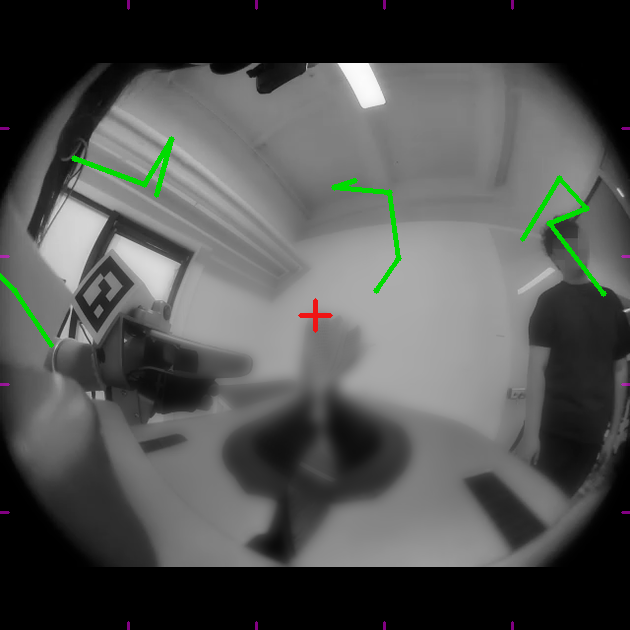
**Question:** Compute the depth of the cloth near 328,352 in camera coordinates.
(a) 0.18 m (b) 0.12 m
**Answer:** b

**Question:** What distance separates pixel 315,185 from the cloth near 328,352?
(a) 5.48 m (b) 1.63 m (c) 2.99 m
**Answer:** c

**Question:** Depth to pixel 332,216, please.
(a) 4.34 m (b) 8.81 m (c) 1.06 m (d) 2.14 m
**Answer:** d

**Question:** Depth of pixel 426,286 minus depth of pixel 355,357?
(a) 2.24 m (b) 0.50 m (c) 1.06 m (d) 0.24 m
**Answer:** c

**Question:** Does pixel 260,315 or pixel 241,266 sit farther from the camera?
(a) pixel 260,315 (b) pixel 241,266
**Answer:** a

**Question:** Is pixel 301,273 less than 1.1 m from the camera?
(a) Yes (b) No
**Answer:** b

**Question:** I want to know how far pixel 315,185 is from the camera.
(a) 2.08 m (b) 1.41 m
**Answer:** a

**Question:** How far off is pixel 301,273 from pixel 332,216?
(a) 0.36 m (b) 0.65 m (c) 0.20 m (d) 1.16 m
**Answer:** d

